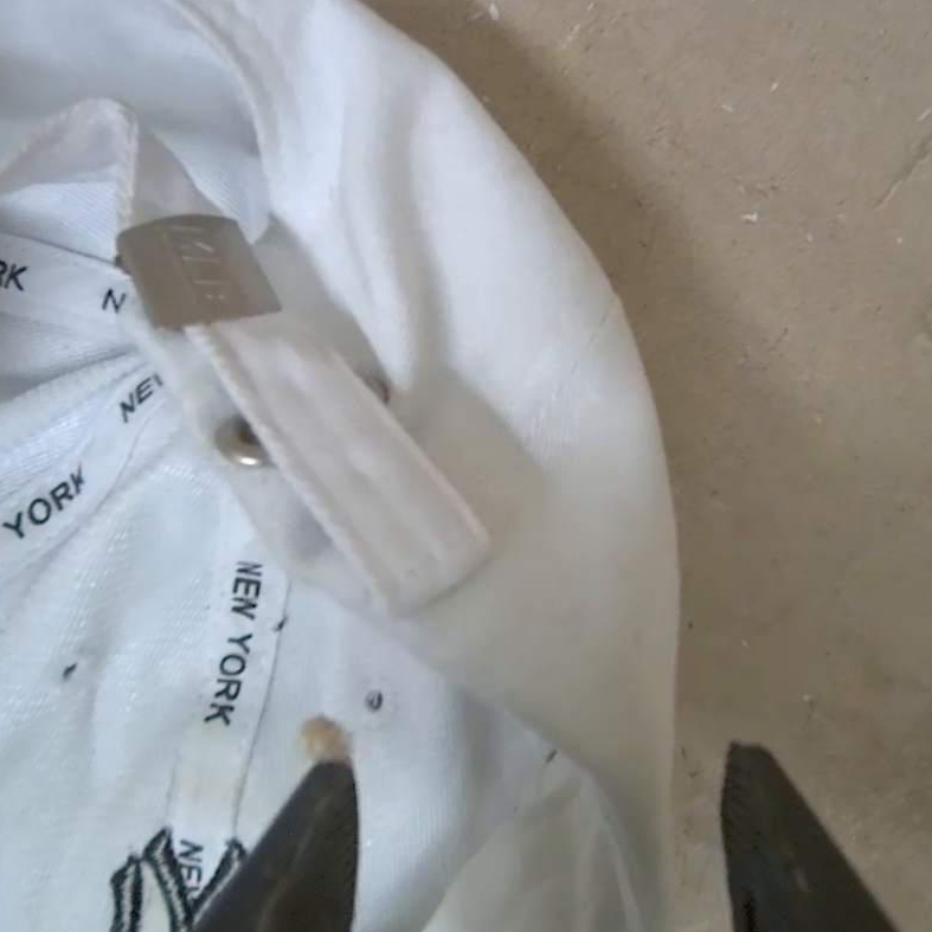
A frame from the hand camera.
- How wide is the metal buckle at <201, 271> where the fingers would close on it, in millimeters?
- 18mm
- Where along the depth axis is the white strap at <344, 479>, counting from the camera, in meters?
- 0.108m
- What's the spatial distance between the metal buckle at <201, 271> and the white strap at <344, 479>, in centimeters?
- 4.1cm
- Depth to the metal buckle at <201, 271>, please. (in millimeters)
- 124mm
